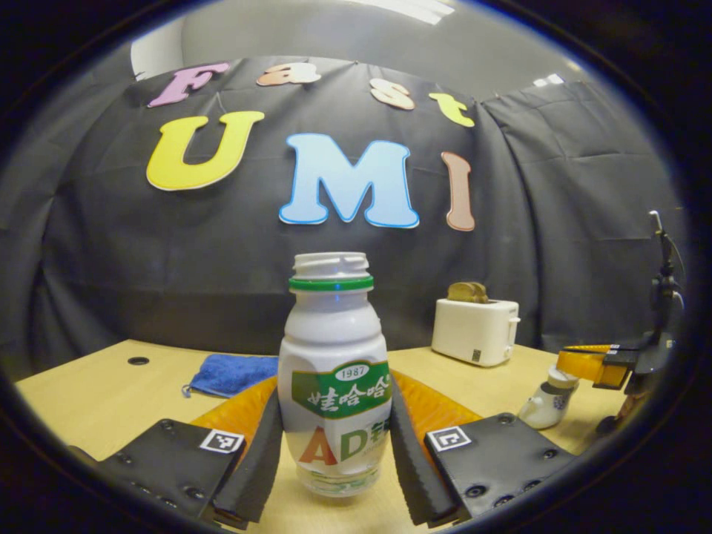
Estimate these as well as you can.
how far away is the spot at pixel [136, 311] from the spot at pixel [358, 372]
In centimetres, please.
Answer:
69.8
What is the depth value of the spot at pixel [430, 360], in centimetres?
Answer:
55.5
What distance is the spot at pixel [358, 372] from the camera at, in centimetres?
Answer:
8.8
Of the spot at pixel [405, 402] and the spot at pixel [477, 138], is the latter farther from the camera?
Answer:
Yep
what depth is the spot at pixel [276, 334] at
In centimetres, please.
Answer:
53.4
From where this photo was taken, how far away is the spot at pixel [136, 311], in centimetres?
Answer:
43.1
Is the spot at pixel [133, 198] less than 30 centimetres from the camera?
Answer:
Nope
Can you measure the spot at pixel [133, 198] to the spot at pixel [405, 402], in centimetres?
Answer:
79.3
